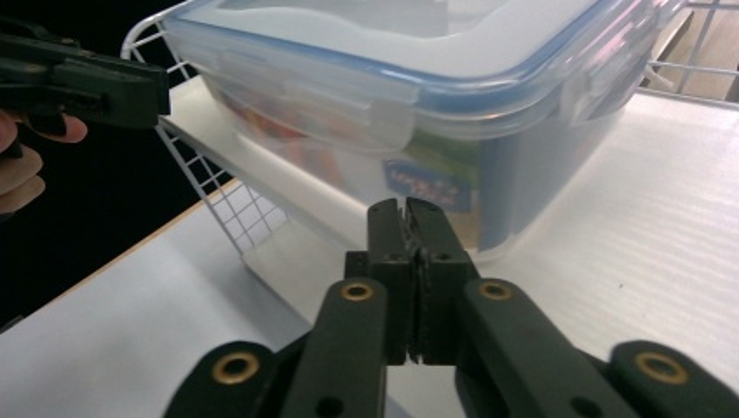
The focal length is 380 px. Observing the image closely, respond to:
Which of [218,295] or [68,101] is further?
[218,295]

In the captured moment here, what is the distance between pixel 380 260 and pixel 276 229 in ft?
1.233

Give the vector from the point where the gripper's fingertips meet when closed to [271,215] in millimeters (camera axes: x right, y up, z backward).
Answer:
(-133, -2, -369)

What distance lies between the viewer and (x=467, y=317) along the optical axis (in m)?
0.068

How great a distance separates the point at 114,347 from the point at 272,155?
32.9 cm

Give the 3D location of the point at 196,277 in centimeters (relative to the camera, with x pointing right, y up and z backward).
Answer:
(-19.7, -7.9, -43.1)

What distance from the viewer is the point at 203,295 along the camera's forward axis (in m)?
0.411

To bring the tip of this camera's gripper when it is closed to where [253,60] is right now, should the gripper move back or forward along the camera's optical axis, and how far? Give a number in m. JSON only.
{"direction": "forward", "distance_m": 0.039}

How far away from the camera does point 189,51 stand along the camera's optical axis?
0.186 m

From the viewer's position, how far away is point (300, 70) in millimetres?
135

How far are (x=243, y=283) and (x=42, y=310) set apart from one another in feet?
0.835

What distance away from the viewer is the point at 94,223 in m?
0.957

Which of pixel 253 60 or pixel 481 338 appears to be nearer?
pixel 481 338

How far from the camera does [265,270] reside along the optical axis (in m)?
0.398

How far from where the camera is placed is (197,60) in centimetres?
18.5

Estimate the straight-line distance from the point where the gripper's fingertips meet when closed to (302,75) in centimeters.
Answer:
6.7

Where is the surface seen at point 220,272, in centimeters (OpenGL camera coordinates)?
(-16.8, -7.3, -42.9)

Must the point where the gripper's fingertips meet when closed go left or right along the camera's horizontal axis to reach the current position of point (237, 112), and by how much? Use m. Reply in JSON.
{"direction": "left", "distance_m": 0.078}

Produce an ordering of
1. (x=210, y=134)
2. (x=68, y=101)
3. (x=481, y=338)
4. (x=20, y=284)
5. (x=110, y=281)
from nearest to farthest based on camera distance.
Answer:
(x=481, y=338)
(x=68, y=101)
(x=210, y=134)
(x=110, y=281)
(x=20, y=284)

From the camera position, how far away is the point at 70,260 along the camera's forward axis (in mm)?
964

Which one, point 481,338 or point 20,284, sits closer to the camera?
point 481,338

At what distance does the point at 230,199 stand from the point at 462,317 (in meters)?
0.495

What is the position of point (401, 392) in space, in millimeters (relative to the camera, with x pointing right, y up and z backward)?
(25, -139, -285)

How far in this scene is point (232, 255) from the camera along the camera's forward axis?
0.444 meters

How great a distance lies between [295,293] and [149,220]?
2.828 ft

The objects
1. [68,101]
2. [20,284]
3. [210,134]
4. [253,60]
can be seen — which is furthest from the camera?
[20,284]

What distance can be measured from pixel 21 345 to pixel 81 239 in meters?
0.652
